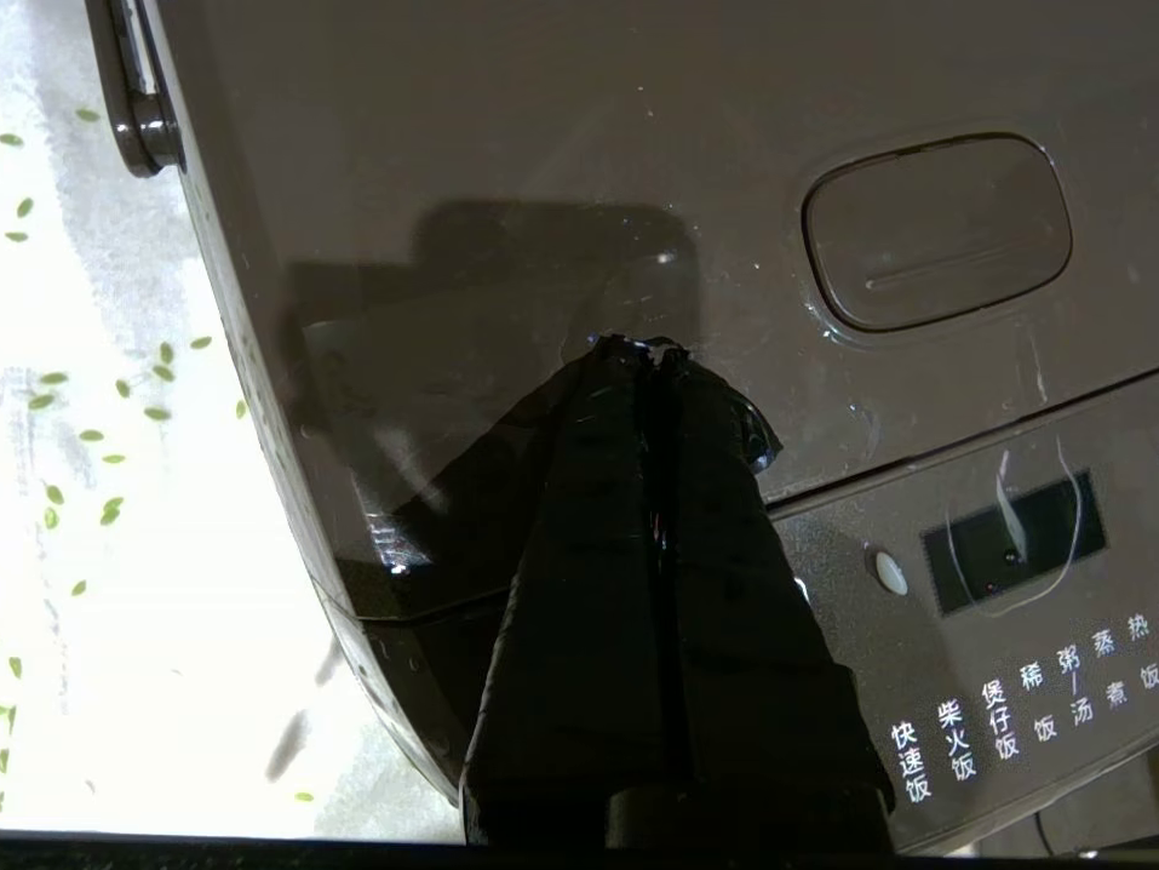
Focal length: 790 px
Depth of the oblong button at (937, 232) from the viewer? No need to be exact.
14 centimeters
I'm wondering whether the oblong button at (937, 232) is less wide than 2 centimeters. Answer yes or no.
no
